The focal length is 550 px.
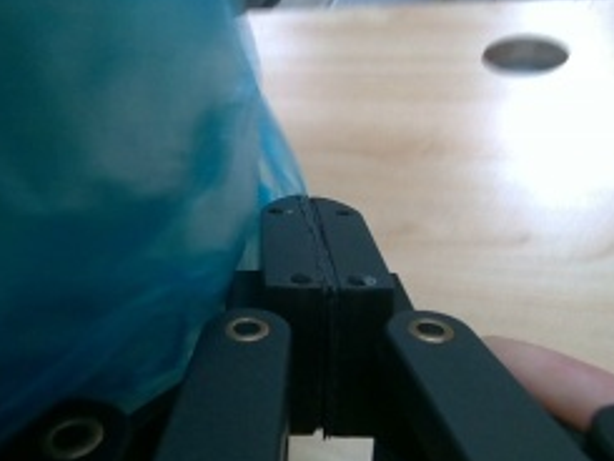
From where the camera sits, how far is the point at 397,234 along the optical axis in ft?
0.85

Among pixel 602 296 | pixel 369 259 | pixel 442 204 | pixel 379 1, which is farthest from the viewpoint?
pixel 379 1

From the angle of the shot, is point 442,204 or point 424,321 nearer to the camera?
point 424,321

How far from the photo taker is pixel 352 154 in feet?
1.00

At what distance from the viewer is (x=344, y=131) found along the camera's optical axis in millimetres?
323

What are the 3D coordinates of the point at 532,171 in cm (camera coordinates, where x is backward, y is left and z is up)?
(-27.5, -11.0, 2.9)

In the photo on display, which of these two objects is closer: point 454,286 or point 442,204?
point 454,286

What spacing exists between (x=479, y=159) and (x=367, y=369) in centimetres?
22.4

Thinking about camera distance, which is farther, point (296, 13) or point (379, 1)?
point (379, 1)

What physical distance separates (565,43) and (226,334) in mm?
357

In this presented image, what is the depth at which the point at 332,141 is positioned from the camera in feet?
1.04

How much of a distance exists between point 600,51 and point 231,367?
35.7cm

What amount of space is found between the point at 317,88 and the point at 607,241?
0.20 metres

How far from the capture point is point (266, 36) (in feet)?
1.42

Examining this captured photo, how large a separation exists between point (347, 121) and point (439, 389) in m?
0.28

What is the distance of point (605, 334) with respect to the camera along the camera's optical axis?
8.20 inches

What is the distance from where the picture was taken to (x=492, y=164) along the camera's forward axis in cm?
28.3

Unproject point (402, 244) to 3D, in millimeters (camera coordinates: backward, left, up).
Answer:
(-254, -43, -6)

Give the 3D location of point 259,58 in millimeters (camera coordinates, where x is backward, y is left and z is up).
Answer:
(-407, 37, 130)

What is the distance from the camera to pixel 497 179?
0.28 metres

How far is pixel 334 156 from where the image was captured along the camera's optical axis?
307 mm

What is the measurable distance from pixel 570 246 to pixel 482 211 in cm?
4.0

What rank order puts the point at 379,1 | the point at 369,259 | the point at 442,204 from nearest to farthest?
the point at 369,259, the point at 442,204, the point at 379,1
